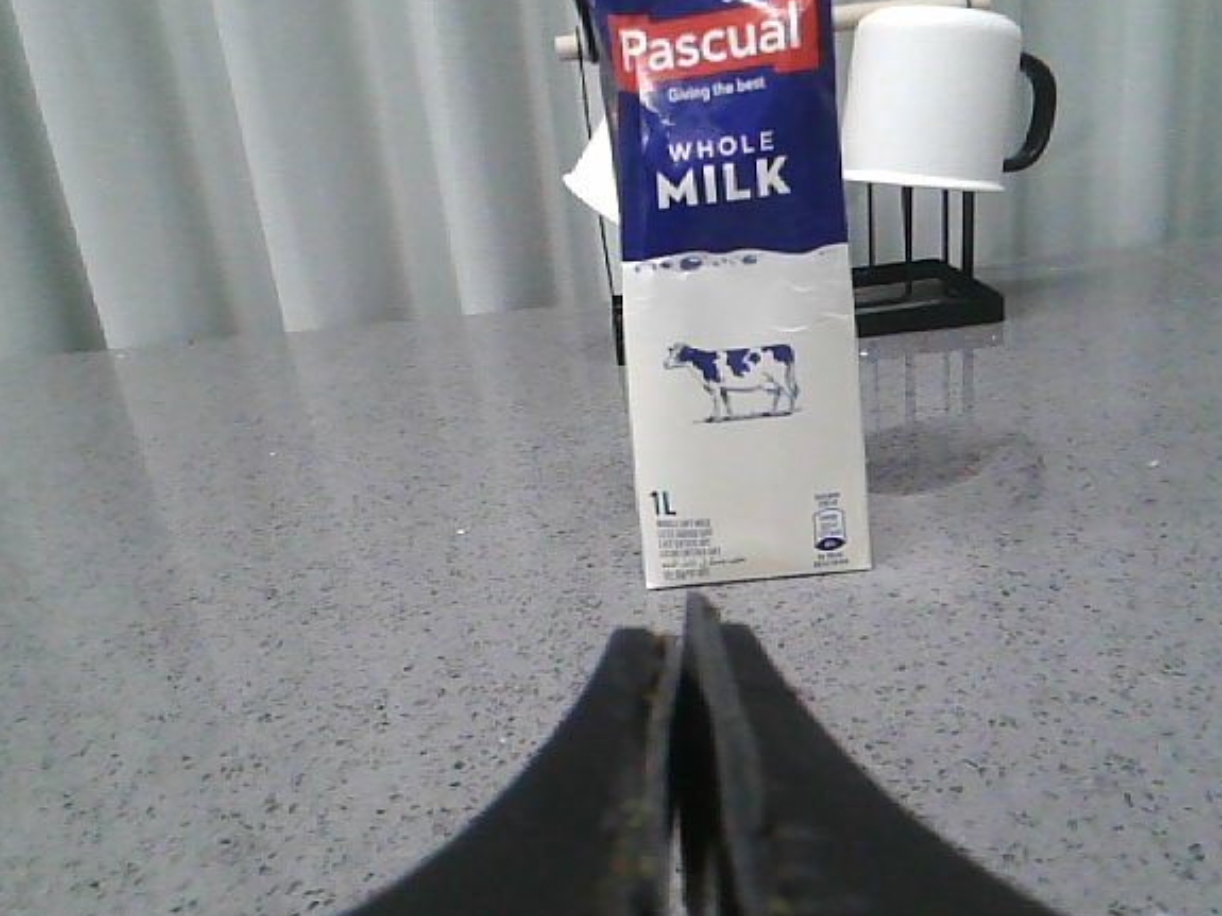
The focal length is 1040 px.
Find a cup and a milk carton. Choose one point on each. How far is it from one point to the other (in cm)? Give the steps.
Cup: pixel (934, 66), depth ≈ 52.4 cm
Milk carton: pixel (721, 77), depth ≈ 27.9 cm
Gap in the image plane ≈ 14.9 cm
Depth gap = 52.4 − 27.9 = 24.5 cm
Total distance = √(gap in the image plane² + depth gap²) = √(14.9² + 24.5²) = 28.7 cm
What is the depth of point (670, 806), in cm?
9.4
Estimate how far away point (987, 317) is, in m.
0.607
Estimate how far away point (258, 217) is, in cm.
75.4
